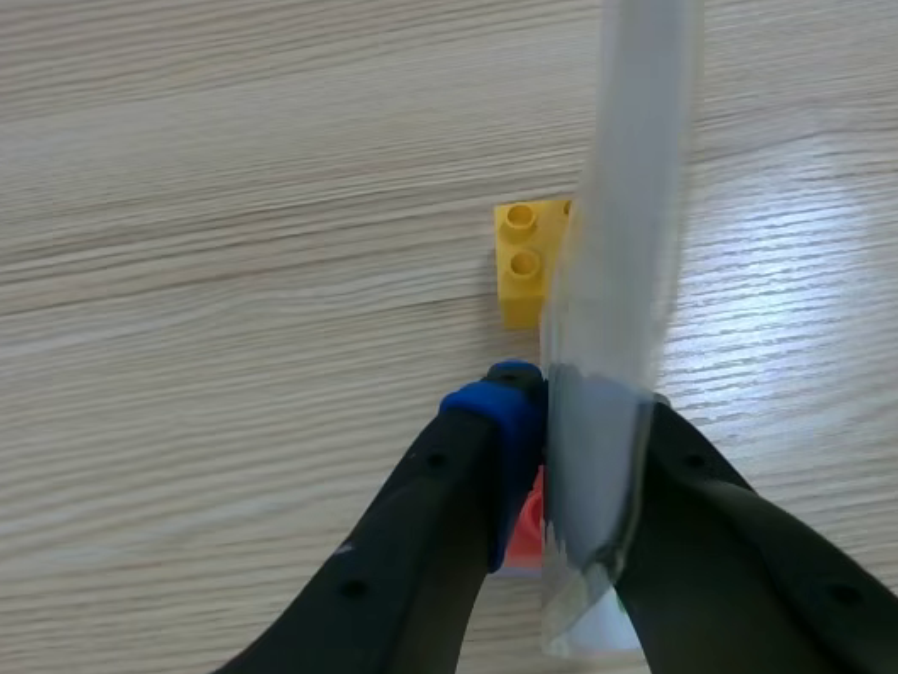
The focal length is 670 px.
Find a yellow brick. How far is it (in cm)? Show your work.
Position in the image: (530, 226)
Endpoints: (532, 201), (532, 326)
Span in pixels = 326 - 201 = 125 px
Physical span ≈ 3.5 cm
Distance from the camera = focal length · physical span / span in pixels = 670 · 3.5 / 125 = 18.8 cm
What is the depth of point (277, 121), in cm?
24.1
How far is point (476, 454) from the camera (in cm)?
11.0
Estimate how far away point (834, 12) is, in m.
0.236
